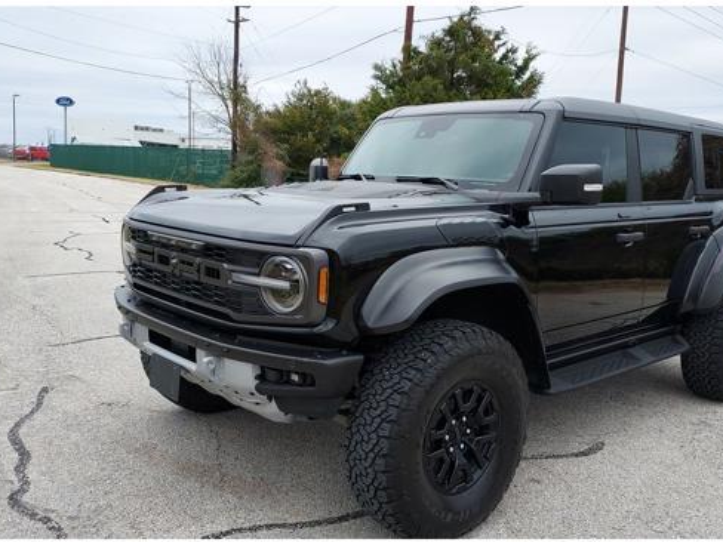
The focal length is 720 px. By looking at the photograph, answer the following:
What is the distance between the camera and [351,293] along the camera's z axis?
2817mm

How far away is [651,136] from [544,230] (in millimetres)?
1478

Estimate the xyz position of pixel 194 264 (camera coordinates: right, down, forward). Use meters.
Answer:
(-0.73, -0.03, 3.17)

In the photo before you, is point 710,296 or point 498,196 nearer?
point 498,196

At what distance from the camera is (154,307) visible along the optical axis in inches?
141

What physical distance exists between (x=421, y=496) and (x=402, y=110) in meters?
2.72

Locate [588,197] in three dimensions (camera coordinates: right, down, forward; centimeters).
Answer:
(111, -36, 345)

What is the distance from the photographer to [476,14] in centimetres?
1627

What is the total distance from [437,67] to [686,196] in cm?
1194

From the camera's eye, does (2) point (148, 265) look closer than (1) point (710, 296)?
Yes

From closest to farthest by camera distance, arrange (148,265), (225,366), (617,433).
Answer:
(225,366) → (148,265) → (617,433)

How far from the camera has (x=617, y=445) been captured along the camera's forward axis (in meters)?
4.10

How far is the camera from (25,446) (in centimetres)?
393

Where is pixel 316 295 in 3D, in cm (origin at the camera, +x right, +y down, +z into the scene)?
(-17, 9, 274)

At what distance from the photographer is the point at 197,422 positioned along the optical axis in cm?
428

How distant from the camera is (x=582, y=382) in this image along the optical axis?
3.71 m

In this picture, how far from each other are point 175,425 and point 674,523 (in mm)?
2727

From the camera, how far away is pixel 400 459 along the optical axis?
9.13 ft

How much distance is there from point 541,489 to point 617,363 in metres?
0.99

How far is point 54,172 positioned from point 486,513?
45117 mm

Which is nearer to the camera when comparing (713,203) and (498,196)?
(498,196)

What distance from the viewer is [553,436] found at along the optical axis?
166 inches

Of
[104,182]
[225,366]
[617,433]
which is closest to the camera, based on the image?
[225,366]
